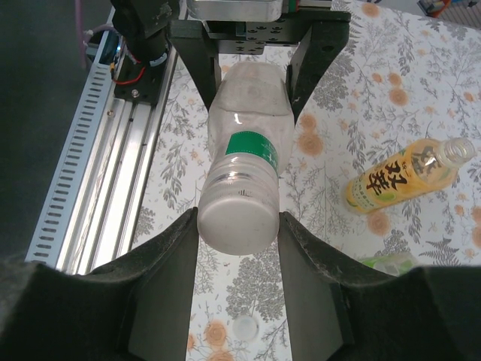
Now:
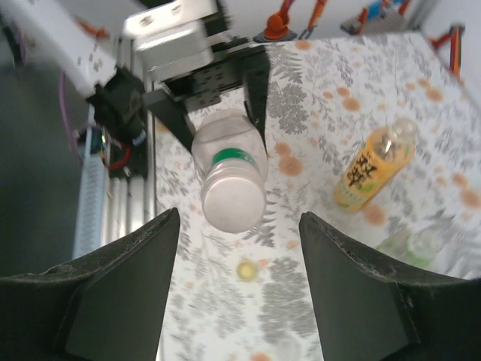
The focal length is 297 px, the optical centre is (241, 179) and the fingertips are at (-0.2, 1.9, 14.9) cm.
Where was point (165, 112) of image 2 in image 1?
[193, 51]
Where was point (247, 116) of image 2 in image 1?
[286, 84]
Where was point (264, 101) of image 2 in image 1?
[316, 80]
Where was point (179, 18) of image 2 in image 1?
out of view
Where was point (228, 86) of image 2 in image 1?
[280, 42]
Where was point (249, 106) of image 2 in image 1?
[294, 76]
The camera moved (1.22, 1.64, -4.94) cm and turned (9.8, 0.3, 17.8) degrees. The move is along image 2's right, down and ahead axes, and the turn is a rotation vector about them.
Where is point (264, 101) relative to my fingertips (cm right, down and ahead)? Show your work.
In image 1: (316, 80)
Lens distortion: small
Corrected for the turn = (316, 80) rotated by (-9.8, -0.3, -17.8) degrees = (286, 116)
Disparity in x = 286 - 264 = 22 px
Pixels from centre = 286 - 241 = 45 px
Depth = (focal length * move right - pixels from centre * move ahead) / disparity = (297 * 1.22 - 45 * (-4.94)) / 22 = (362.34 - (-222.3)) / 22 = 584.64 / 22 = 26.6 cm
Right of the camera = (x - centre x) * depth / focal length = (264 - 241) * 26.6 / 297 = 2.1 cm
Down from the camera = (y - centre y) * depth / focal length = (101 - 179) * 26.6 / 297 = -7.0 cm
From the fingertips = (right, down, depth) - fingertips = (2.1, -7.0, 26.6) - (-0.2, 1.9, 14.9) = (2.3, -8.9, 11.7) cm
Between the fingers? no
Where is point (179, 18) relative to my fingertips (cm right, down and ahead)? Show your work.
In image 1: out of view, so can't triangulate
Estimated depth ~ 17.2 cm
Right of the camera = (x - centre x) * depth / focal length = (179 - 241) * 17.2 / 297 = -3.6 cm
Down from the camera = (y - centre y) * depth / focal length = (18 - 179) * 17.2 / 297 = -9.3 cm
From the fingertips = (right, down, depth) - fingertips = (-3.6, -9.3, 17.2) - (-0.2, 1.9, 14.9) = (-3.4, -11.2, 2.3) cm
Between the fingers? no
